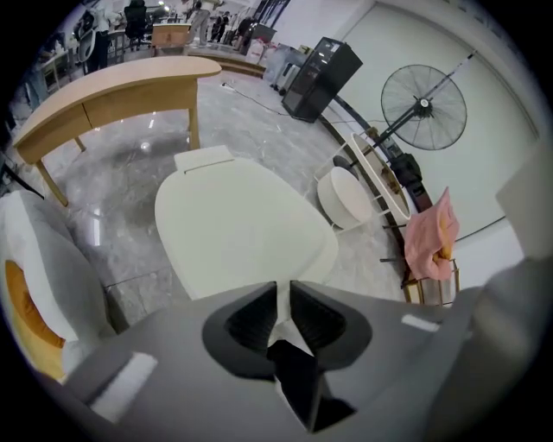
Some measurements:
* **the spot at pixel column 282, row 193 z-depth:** 16.9 cm
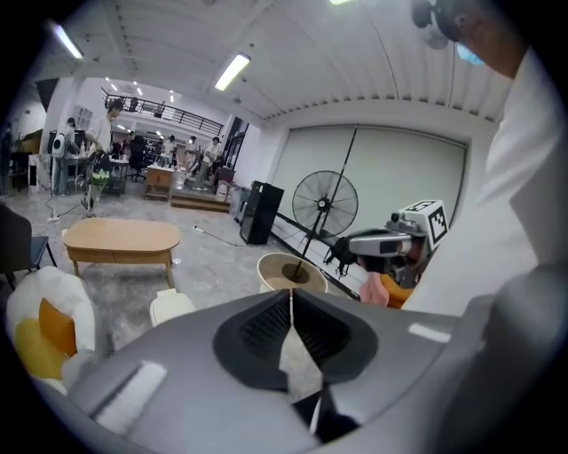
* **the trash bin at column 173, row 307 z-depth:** 46.6 cm
